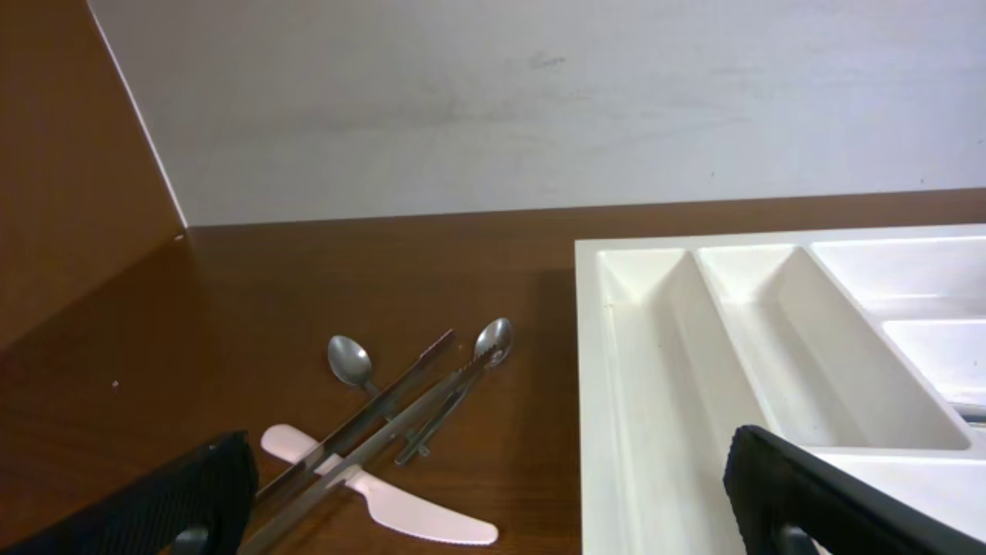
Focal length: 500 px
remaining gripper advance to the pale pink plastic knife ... 4.7 inches
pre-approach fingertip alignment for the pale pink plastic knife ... left by 2.0 inches; down by 6.4 inches
